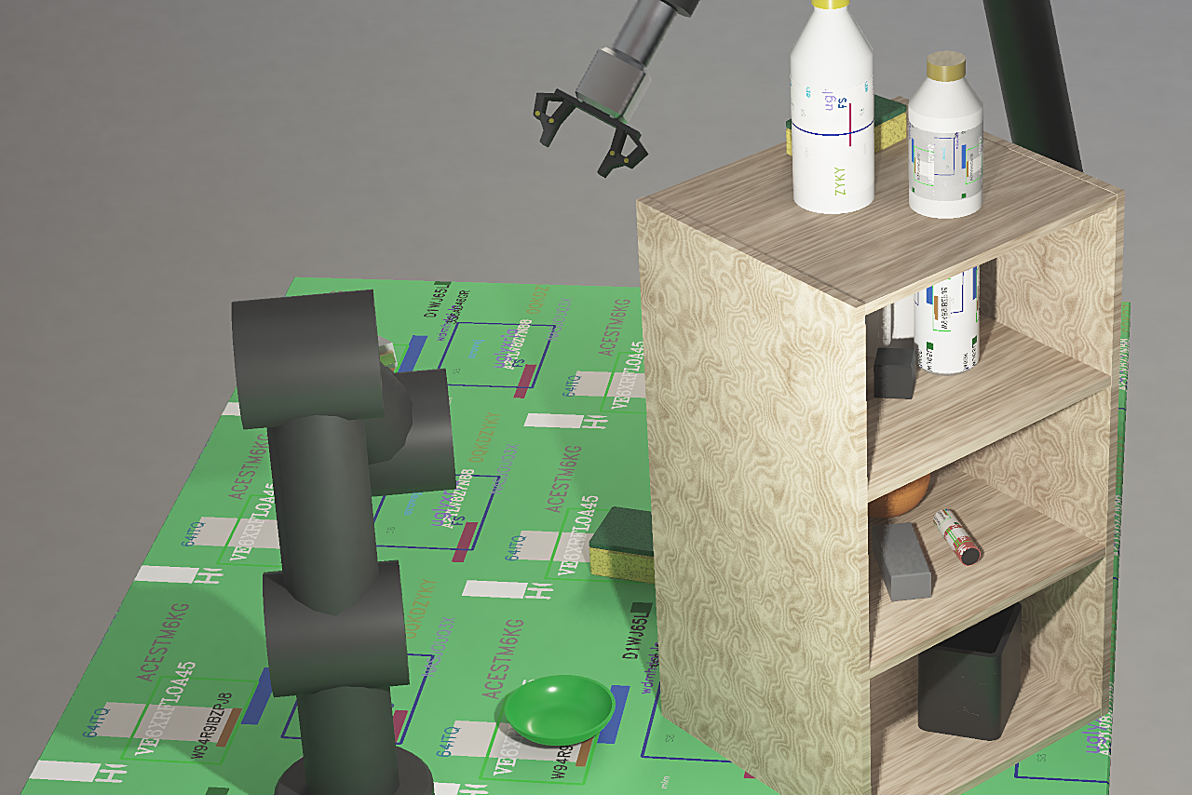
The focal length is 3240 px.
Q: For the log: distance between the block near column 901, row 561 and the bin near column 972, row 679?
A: 0.14m
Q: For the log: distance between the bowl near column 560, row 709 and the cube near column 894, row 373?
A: 0.47m
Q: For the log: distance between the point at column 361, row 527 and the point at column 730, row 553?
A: 0.31m
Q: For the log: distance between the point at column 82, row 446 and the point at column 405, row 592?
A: 2.14m
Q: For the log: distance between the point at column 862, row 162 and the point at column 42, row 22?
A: 4.34m
